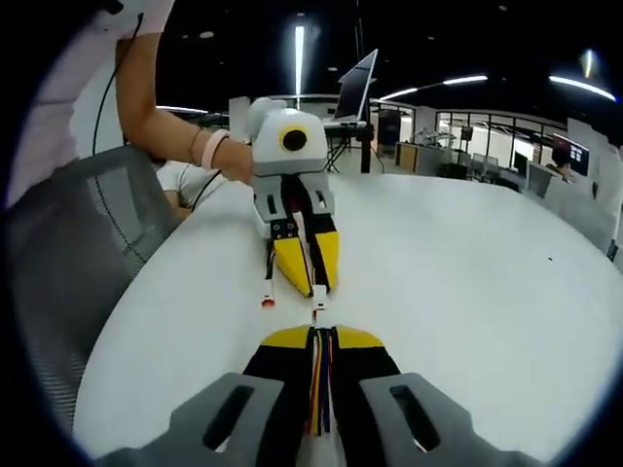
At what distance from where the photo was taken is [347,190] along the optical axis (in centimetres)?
43.8

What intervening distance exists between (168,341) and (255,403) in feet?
0.39

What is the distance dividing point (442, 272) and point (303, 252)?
0.470 feet

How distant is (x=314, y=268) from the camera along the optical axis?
17.1cm

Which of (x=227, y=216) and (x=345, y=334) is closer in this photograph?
(x=345, y=334)

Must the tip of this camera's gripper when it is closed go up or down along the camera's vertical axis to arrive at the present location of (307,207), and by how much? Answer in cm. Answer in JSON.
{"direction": "up", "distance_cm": 8.5}

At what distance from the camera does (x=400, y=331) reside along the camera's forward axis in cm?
12.8

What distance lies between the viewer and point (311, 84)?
438.6 centimetres

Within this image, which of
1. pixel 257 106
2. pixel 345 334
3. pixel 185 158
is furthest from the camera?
pixel 185 158

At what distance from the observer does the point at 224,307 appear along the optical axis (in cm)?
14.9

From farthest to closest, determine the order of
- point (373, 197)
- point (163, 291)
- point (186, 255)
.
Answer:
point (373, 197), point (186, 255), point (163, 291)

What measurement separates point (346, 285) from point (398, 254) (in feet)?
0.26

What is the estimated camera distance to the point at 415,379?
0.172ft

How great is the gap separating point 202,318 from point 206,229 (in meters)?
0.18

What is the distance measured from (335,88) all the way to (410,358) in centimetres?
628.3

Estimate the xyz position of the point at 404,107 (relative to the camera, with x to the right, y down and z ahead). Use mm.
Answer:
(2550, -3823, 4781)

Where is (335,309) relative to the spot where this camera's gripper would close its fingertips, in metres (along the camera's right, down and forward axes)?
(0.002, 0.000, 0.023)

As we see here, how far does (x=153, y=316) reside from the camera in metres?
0.13

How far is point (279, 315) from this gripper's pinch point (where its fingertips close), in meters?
0.04

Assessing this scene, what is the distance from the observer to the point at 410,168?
13.382 ft

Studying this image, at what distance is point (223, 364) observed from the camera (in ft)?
0.34

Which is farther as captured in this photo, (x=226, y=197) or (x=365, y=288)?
(x=226, y=197)

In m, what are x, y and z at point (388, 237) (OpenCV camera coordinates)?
(0.090, 0.001, 0.249)

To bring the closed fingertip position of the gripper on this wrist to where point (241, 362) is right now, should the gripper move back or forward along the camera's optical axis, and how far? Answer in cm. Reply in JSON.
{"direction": "back", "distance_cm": 2.0}

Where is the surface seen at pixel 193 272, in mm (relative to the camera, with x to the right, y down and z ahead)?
(-130, 37, 185)

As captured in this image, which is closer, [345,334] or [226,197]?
[345,334]

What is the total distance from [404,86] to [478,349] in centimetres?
601.3
